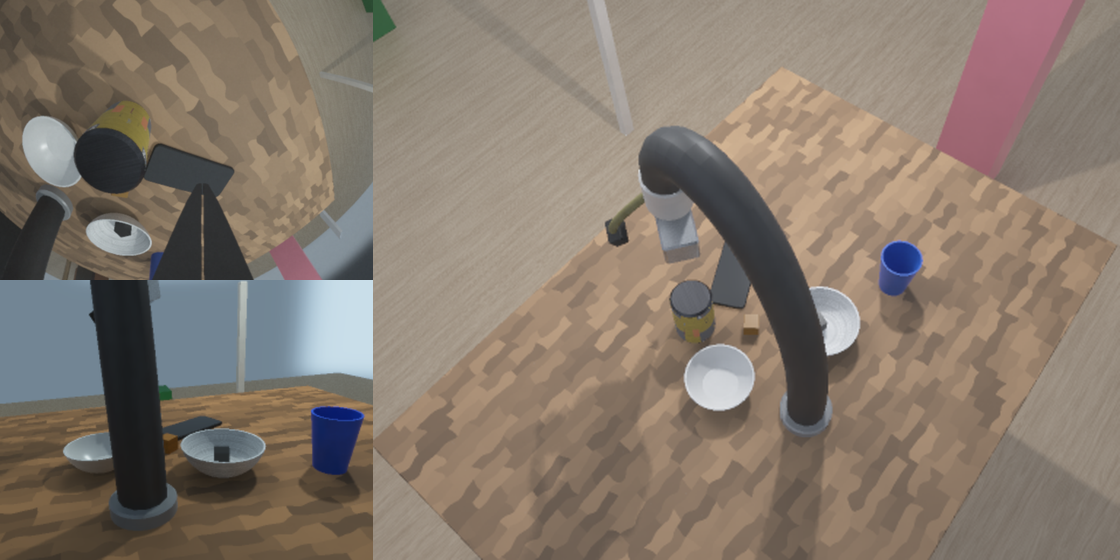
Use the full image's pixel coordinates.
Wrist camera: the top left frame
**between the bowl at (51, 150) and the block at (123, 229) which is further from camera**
The block is more distant.

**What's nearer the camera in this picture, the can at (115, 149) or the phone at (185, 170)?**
The can is closer.

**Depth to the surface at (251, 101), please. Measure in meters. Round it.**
0.26 meters from the camera.

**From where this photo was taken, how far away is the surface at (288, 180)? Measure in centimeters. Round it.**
I'd say 35 centimeters.

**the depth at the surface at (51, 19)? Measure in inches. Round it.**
I'd estimate 6 inches.

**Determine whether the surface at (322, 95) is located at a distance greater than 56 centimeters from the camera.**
Yes.

